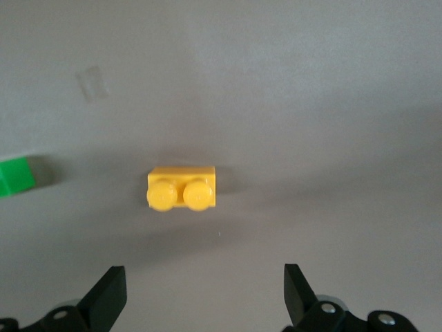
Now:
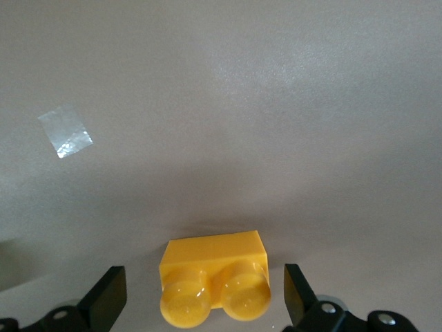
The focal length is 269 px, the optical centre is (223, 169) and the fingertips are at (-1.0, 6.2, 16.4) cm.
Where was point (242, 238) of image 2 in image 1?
[203, 168]
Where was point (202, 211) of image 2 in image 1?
[179, 149]
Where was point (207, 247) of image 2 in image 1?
[179, 169]
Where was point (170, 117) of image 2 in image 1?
[164, 84]
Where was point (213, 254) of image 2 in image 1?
[182, 173]
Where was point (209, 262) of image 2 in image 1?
[179, 177]
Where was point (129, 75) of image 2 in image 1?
[139, 52]
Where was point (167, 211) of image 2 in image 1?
[156, 146]
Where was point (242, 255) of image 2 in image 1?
[199, 174]
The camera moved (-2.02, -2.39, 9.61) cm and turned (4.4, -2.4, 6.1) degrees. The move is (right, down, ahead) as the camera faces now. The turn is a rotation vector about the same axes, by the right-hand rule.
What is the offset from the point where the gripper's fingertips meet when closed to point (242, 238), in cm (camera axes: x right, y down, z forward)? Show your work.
Match in image 1: (203, 168)
Lens distortion: small
With the camera's turn undone = (203, 168) rotated by (-4.4, 2.4, -6.1) degrees = (215, 190)
Disparity in y = 190 - 238 = -48 px
Pixels from centre = 190 - 169 = 21 px
Depth = (focal length * move down - pixels from centre * move ahead) / disparity = (269 * (-2.39) - 21 * 9.61) / (-48) = (-642.91 - 201.81) / (-48) = -844.72 / (-48) = 17.6 cm
Right of the camera = (x - centre x) * depth / focal length = (242 - 223) * 17.6 / 269 = 1.2 cm
Down from the camera = (y - centre y) * depth / focal length = (238 - 169) * 17.6 / 269 = 4.5 cm
From the fingertips = (right, down, depth) - fingertips = (1.2, 4.5, 17.6) - (-1.0, 6.2, 16.4) = (2.2, -1.7, 1.2) cm
Would the fingertips close on that exact spot? maybe
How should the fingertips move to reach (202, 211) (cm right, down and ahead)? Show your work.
Match in image 1: (179, 149)
Lens distortion: small
With the camera's turn undone = (179, 149) rotated by (-4.4, 2.4, -6.1) degrees = (190, 174)
Disparity in y = 174 - 211 = -37 px
Pixels from centre = 174 - 169 = 5 px
Depth = (focal length * move down - pixels from centre * move ahead) / disparity = (269 * (-2.39) - 5 * 9.61) / (-37) = (-642.91 - 48.05) / (-37) = -690.96 / (-37) = 18.7 cm
Right of the camera = (x - centre x) * depth / focal length = (202 - 223) * 18.7 / 269 = -1.5 cm
Down from the camera = (y - centre y) * depth / focal length = (211 - 169) * 18.7 / 269 = 2.9 cm
From the fingertips = (right, down, depth) - fingertips = (-1.5, 2.9, 18.7) - (-1.0, 6.2, 16.4) = (-0.5, -3.3, 2.3) cm
Would the fingertips close on that exact spot? no
